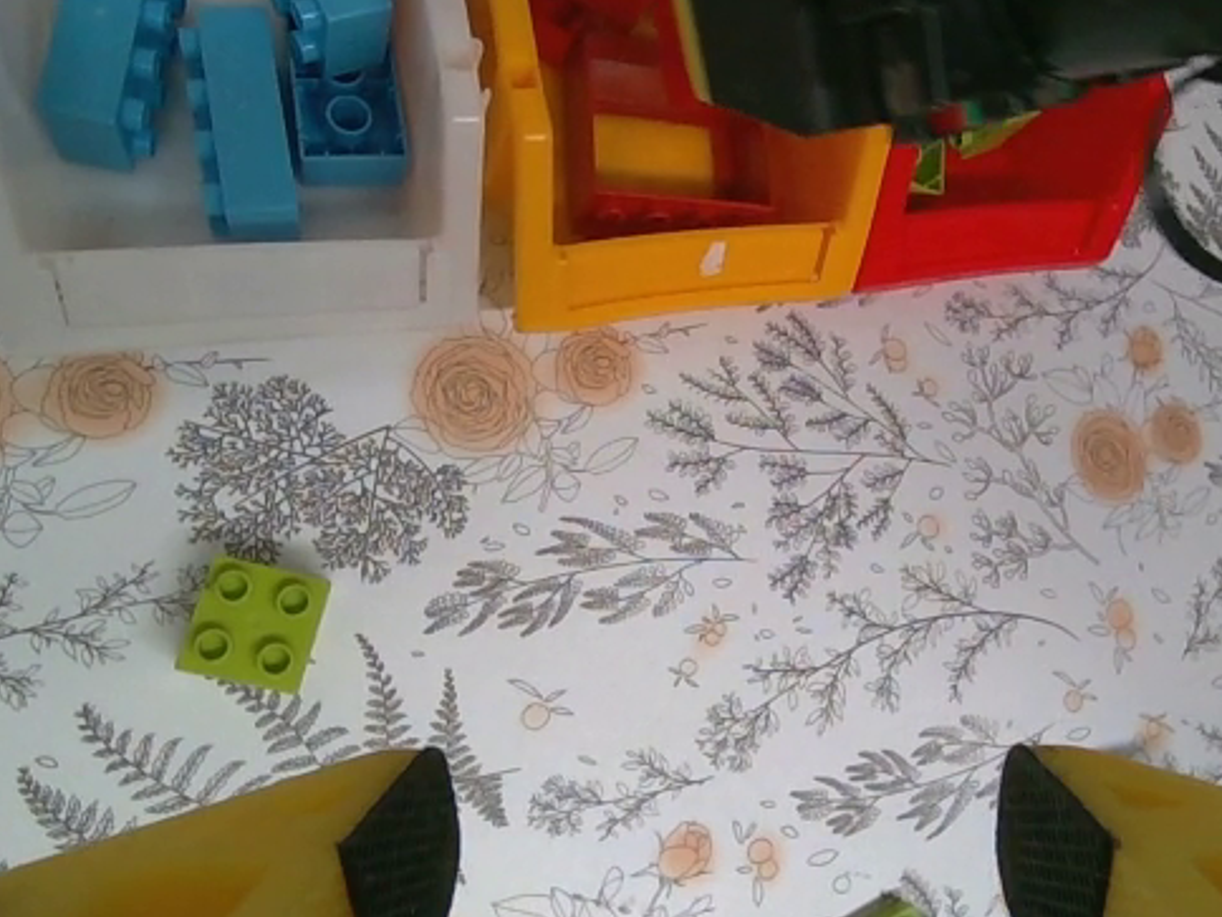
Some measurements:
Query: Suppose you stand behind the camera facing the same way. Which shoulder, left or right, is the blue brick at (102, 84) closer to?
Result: left
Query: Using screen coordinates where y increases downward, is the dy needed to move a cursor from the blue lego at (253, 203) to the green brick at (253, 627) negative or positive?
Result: positive
